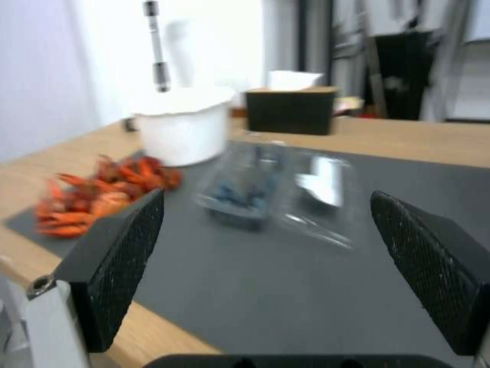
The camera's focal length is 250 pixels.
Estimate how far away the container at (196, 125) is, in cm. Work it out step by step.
Physical size ~ 17.7 cm
Opposite edges: (140, 129), (227, 123)
Size in pixels = sqrt((227 - 140)**2 + (129 - 123)**2) = 87 px
Distance from the camera = focal length * physical size / size in pixels = 250 * 17.7 / 87 = 50.9 cm
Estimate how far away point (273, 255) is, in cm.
29.2
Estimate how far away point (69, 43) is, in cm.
107.4
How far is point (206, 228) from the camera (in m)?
0.347
